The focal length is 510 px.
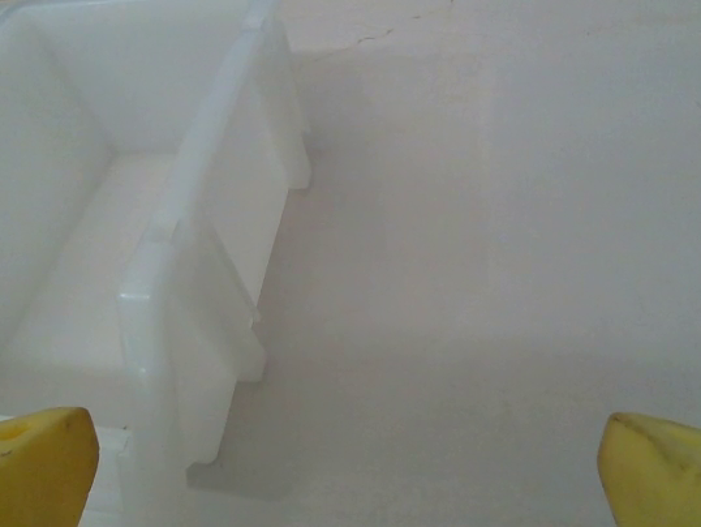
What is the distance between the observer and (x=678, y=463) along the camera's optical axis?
7.5cm

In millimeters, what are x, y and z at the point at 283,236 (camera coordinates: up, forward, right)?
(11, 214, -28)

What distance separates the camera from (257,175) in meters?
0.18

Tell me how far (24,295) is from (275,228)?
0.351 feet

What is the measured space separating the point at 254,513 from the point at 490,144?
6.91 inches

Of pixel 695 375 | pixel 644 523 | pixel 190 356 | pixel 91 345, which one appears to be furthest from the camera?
pixel 91 345

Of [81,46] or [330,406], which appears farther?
[81,46]

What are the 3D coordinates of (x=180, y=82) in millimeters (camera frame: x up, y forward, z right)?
(79, 219, -74)

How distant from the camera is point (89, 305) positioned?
20.4 centimetres

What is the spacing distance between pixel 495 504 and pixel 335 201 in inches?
5.17

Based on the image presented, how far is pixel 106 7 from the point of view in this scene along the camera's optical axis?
0.667 feet

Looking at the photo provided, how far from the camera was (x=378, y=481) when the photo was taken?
0.500ft

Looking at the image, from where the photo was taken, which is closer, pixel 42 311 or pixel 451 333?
pixel 451 333

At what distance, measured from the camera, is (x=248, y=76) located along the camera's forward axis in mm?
155

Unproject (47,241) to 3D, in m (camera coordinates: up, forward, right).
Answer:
(0.009, 0.218, -0.131)

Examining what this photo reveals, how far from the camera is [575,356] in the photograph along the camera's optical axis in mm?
166

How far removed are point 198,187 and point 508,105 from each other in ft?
0.57

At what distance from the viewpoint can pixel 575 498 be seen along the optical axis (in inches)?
5.60

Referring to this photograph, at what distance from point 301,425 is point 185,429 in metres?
0.04

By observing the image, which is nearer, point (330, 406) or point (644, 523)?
point (644, 523)

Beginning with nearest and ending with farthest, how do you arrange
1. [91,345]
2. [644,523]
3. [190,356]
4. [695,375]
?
1. [644,523]
2. [190,356]
3. [695,375]
4. [91,345]

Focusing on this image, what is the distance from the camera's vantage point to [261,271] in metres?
0.20

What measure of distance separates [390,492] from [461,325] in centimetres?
6.0
